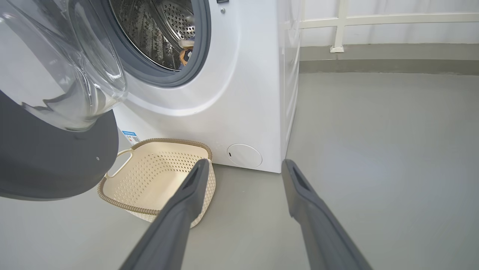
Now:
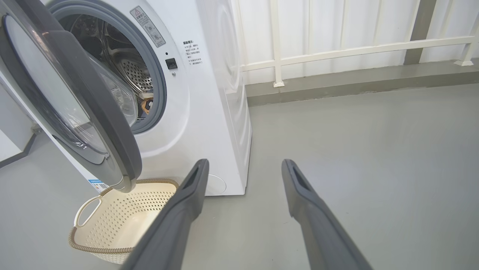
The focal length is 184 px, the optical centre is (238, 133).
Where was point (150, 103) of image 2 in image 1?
[189, 53]
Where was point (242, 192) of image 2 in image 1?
[279, 171]
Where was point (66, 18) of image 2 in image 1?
out of view
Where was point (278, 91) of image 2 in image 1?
[336, 57]
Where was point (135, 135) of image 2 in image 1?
[167, 89]
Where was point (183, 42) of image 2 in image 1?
out of view
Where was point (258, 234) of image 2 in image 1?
[292, 220]
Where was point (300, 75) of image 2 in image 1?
[364, 41]
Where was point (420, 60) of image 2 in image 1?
out of view
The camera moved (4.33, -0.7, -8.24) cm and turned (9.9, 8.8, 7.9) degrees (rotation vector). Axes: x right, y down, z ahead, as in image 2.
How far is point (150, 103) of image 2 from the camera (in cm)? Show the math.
Match in image 1: (189, 53)
Lens distortion: small
With the camera's turn undone = (189, 53) rotated by (-9.9, -8.8, -7.9) degrees = (152, 94)
Shift in y = 94 - 103 = -9 px, too small to triangulate
Depth by eye ≈ 59.7 cm
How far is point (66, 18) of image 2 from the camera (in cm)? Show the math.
Match in image 1: out of view, so can't triangulate
Depth by eye ≈ 37.5 cm
